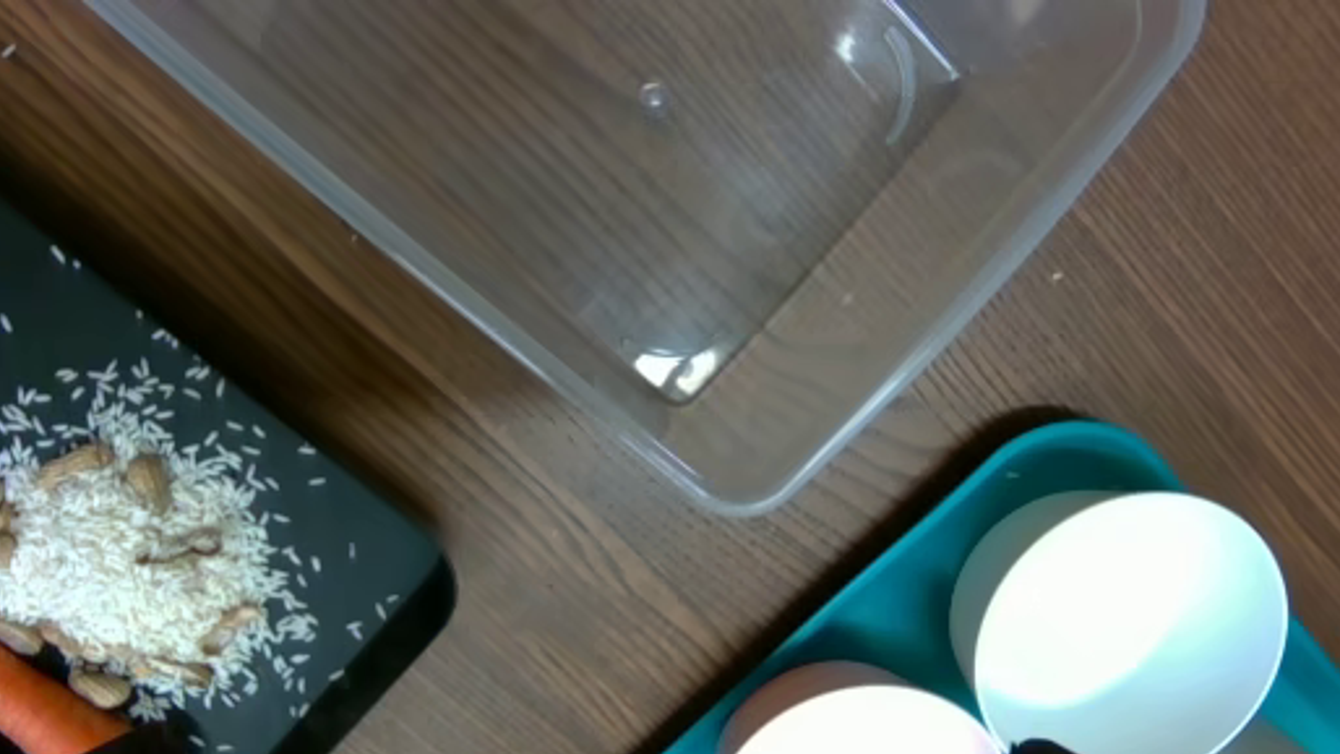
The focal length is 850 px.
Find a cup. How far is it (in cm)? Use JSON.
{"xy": [1119, 617], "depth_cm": 34.6}
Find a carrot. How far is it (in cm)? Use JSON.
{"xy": [40, 716], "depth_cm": 31.3}
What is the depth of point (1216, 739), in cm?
32.0
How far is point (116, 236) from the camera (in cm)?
29.6
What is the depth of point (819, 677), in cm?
32.3
